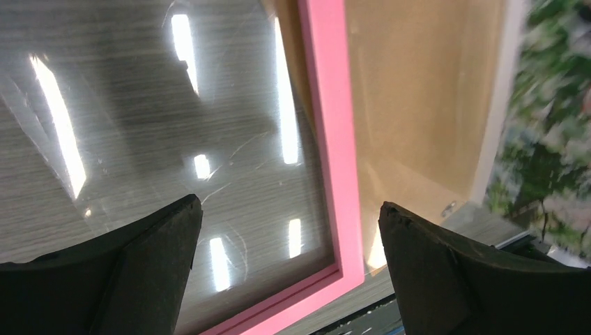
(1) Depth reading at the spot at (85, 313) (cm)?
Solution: 6.6 centimetres
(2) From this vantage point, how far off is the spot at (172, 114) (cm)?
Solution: 15.7 centimetres
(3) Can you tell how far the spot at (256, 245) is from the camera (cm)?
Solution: 21.8 centimetres
